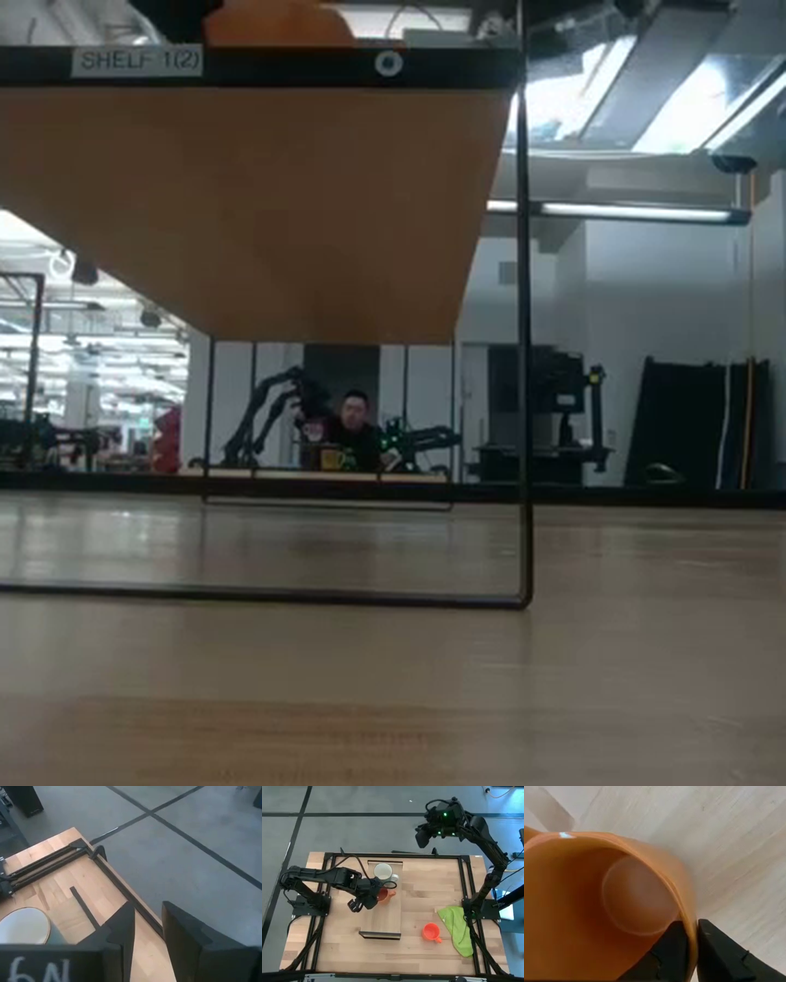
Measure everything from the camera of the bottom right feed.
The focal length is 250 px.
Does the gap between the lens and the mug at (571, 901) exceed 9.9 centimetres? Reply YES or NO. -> YES.
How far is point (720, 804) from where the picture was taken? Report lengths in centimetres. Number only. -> 18.1
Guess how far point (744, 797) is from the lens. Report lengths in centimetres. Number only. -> 17.4
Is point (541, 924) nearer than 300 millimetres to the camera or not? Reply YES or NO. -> YES.
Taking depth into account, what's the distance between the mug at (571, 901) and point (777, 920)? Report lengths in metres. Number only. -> 0.138
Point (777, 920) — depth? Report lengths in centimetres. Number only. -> 17.5
